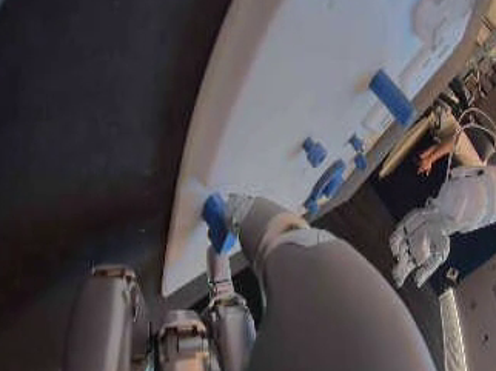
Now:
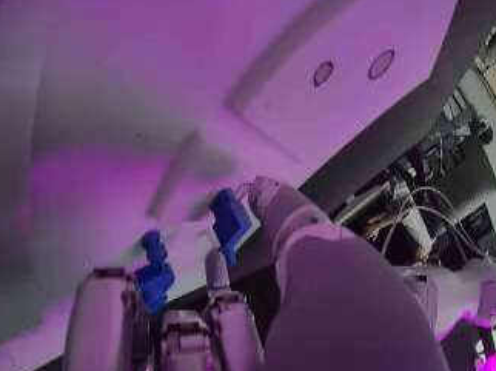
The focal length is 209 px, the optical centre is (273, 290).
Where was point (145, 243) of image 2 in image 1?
[353, 138]
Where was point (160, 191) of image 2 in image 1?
[372, 110]
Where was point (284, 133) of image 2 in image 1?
[408, 87]
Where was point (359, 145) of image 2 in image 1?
[425, 87]
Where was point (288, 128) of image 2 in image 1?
[410, 85]
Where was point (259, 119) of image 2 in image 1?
[406, 82]
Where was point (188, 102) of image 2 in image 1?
[394, 76]
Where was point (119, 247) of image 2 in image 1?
[346, 137]
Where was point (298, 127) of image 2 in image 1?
[412, 83]
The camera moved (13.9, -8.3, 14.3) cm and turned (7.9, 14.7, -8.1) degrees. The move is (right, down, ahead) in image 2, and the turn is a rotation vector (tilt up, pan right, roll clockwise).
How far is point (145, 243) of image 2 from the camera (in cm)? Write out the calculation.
In image 1: (353, 138)
Lens distortion: too large to triangulate
Estimated depth ≈ 11.9 cm
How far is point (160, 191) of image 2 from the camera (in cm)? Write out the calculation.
In image 1: (372, 110)
Lens distortion: too large to triangulate
Estimated depth ≈ 9.5 cm
